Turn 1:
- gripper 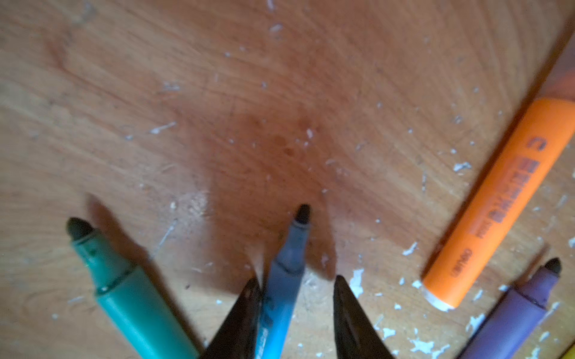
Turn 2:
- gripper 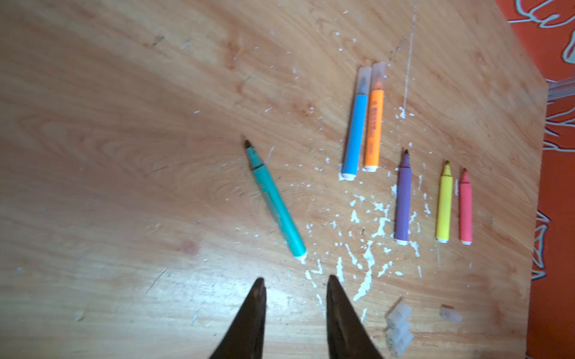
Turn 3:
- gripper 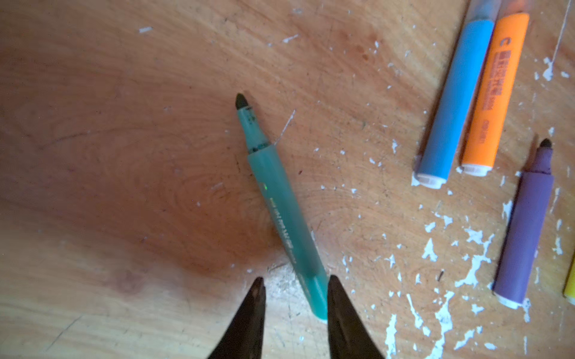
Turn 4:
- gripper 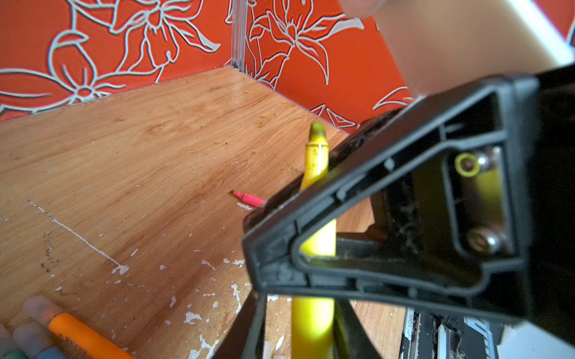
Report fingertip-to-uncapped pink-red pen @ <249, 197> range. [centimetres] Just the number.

27.1

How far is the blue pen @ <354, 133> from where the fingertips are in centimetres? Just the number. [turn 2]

19.0

